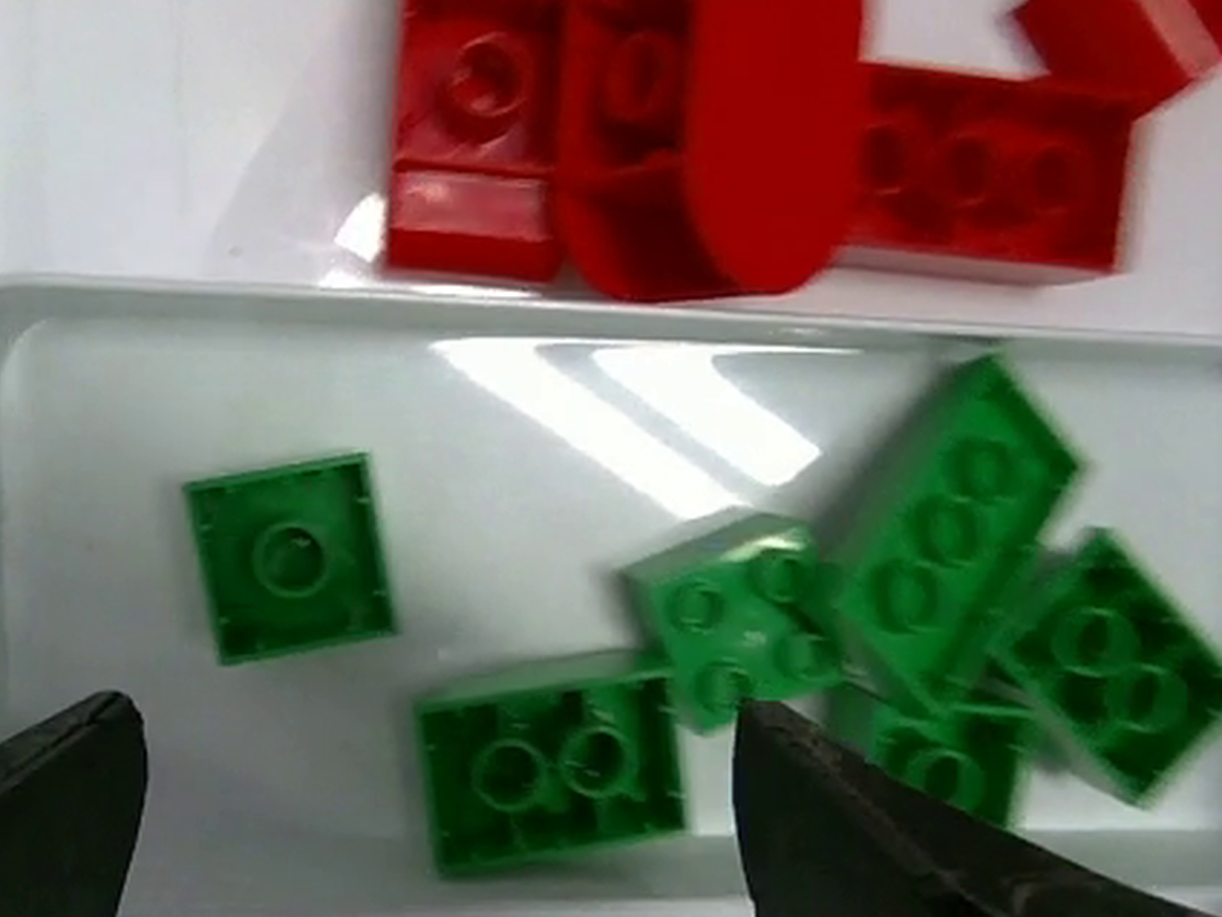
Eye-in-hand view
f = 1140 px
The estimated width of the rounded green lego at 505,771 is 1.4cm.
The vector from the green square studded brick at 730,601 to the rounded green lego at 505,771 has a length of 5.1cm.
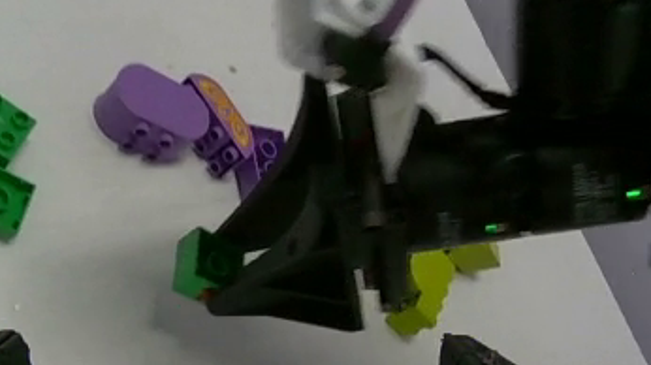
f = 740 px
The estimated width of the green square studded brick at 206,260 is 3.1cm.
